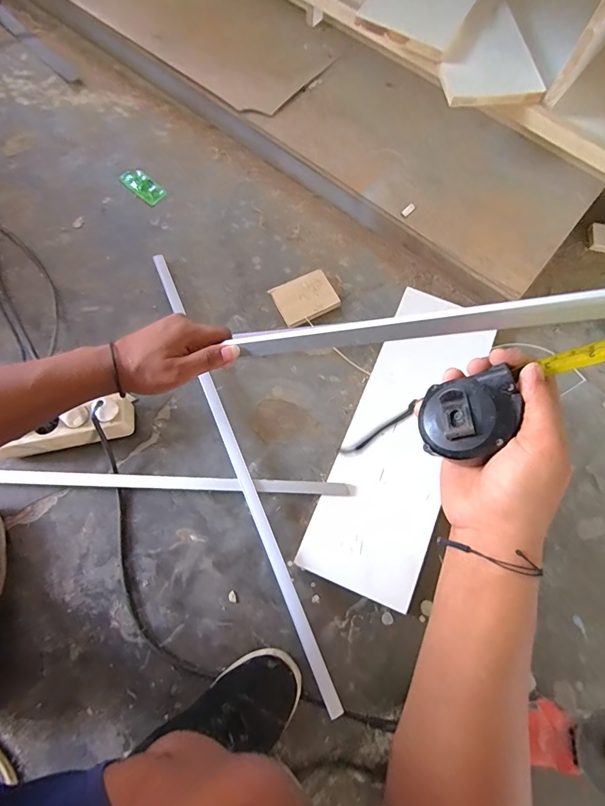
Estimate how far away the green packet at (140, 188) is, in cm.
81.2
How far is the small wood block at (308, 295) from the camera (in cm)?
73.5
